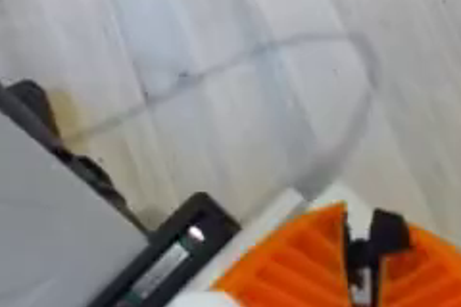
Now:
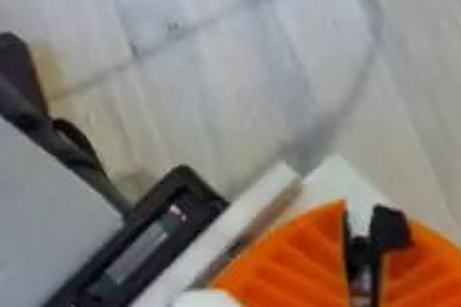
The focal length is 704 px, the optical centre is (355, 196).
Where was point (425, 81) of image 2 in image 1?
[419, 125]
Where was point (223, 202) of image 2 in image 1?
[236, 226]
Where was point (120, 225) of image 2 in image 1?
[145, 245]
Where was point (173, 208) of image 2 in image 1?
[193, 229]
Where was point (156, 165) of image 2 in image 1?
[167, 203]
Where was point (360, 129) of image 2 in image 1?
[358, 169]
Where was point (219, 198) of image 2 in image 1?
[233, 222]
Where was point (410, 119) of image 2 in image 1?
[405, 160]
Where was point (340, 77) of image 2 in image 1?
[340, 121]
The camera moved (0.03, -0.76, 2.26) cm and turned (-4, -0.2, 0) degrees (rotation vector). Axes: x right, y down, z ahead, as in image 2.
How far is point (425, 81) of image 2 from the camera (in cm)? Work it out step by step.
Match in image 1: (419, 125)
Lens distortion: small
With the camera's turn undone = (419, 125) rotated by (4, 0.2, 0) degrees = (422, 75)
Disparity in y = 75 − 81 = -6 px, too small to triangulate
Depth ≈ 40.1 cm
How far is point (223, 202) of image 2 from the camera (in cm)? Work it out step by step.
Match in image 1: (236, 226)
Lens distortion: small
With the camera's turn undone = (236, 226) rotated by (4, 0.2, 0) degrees = (239, 177)
Disparity in y = 177 − 202 = -25 px
Pixels from centre = 177 − 196 = -19 px
Depth = (focal length × move down − pixels from centre × move ahead) ÷ disparity = (704 × (-0.76) − (-19) × 2.26) ÷ (-25) = (-535.04 − (-42.94)) ÷ (-25) = -492.1 ÷ (-25) = 19.7 cm
